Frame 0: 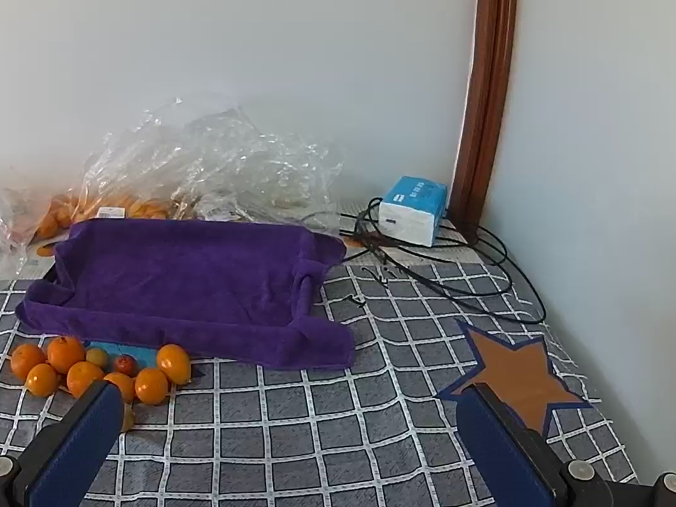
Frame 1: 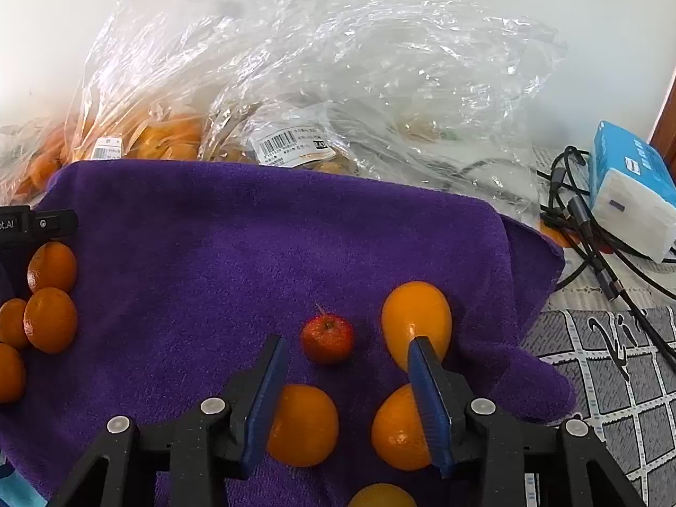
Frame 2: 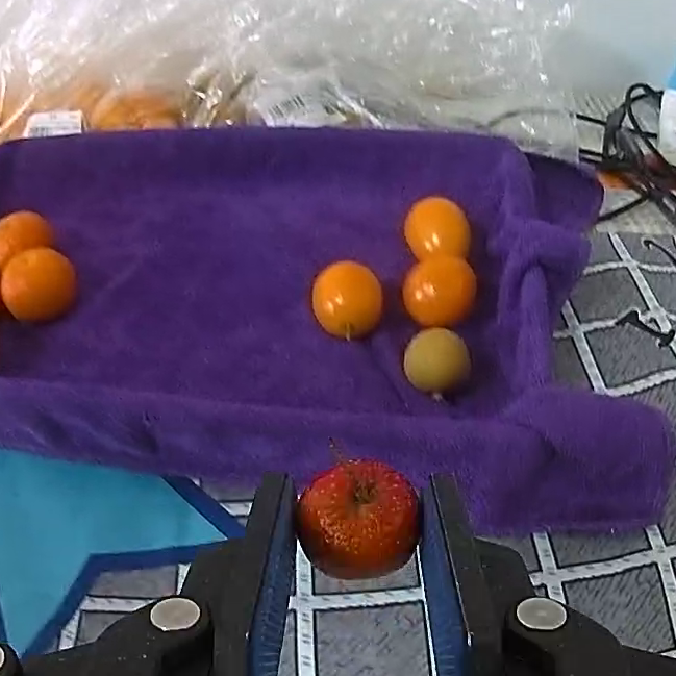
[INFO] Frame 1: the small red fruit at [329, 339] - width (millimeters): 24
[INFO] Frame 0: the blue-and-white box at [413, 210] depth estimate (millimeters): 559
